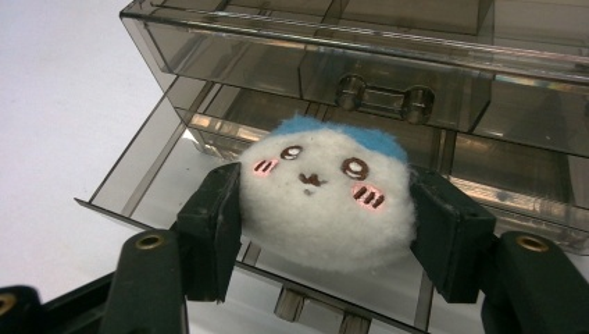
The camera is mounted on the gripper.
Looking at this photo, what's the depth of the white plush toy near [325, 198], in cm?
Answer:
Estimated at 8.4 cm.
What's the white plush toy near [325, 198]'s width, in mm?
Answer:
roughly 49 mm
